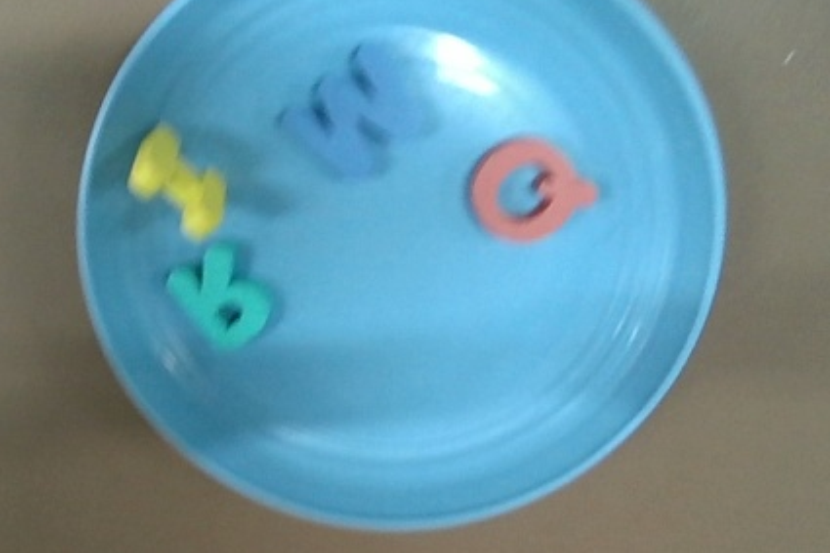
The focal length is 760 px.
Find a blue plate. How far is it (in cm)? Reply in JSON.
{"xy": [440, 366], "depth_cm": 26.7}
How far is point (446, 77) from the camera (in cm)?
23.0
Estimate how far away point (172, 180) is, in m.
0.23
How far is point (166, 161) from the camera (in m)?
0.23
